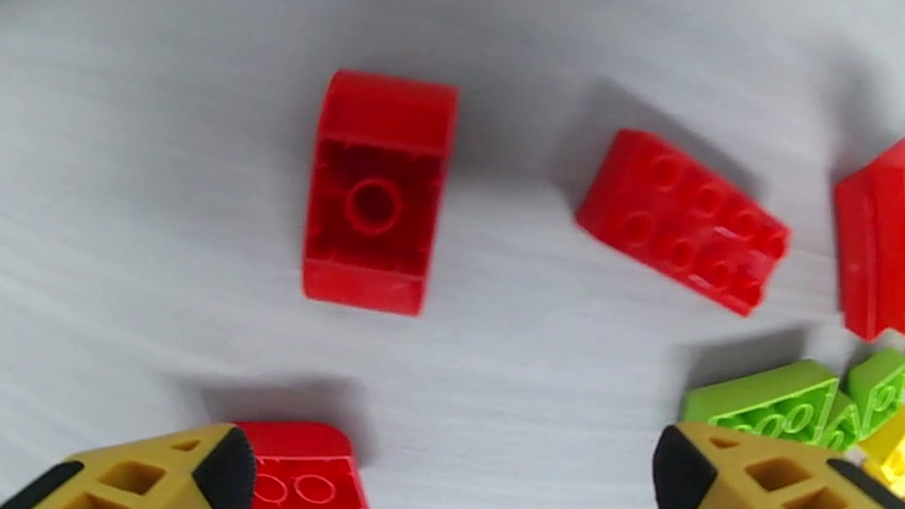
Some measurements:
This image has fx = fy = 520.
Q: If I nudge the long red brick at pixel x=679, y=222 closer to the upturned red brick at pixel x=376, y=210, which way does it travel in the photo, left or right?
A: left
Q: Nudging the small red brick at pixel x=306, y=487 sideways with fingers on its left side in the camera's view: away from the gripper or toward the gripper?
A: toward the gripper
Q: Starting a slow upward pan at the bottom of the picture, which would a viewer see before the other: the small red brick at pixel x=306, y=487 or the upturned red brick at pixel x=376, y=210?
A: the small red brick
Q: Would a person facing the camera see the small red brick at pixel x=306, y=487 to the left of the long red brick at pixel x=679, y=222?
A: no
